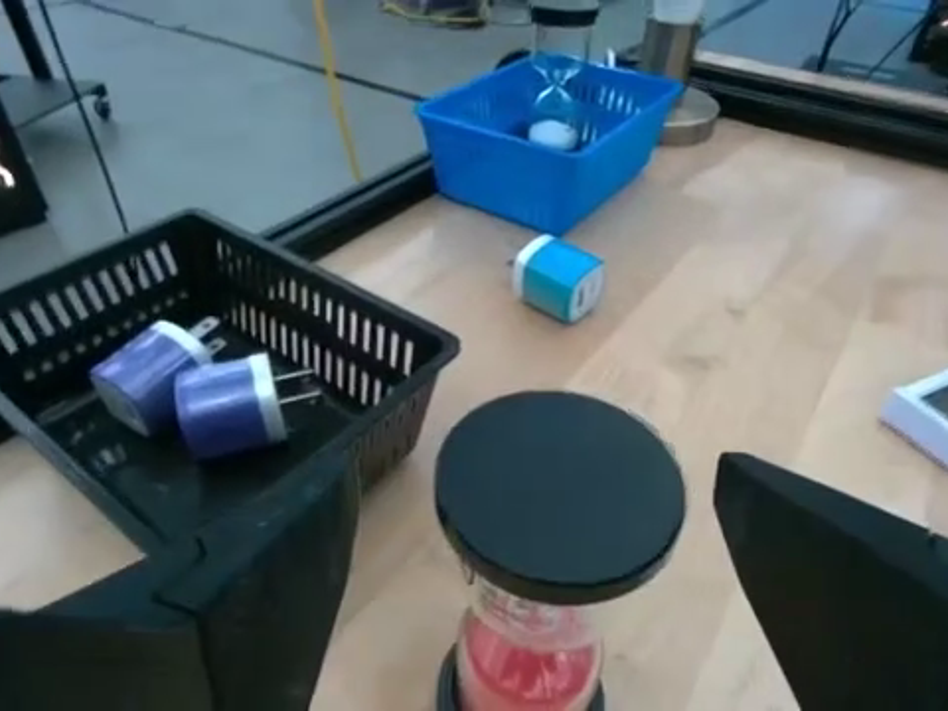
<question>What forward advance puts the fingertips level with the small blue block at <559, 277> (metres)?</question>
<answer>0.196 metres.</answer>
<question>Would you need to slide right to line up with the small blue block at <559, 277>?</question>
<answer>Yes.</answer>
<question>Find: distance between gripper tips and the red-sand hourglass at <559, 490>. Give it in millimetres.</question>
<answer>6 millimetres.</answer>
